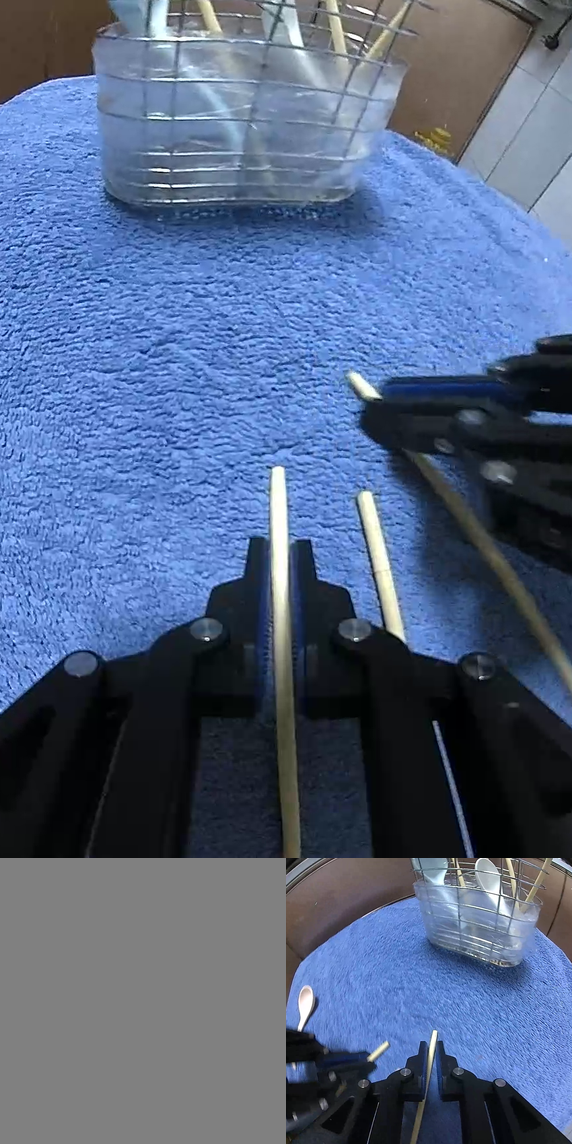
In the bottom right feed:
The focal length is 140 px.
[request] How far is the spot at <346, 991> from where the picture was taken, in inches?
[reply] It's about 6.7 in away.
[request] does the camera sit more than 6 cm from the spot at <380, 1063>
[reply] Yes
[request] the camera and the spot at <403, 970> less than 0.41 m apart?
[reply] Yes
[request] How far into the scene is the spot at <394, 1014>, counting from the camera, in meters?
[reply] Roughly 0.142 m.
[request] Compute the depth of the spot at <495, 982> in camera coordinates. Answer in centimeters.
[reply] Looks like 14.5 cm.
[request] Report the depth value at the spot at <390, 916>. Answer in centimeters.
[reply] 26.4 cm, roughly.
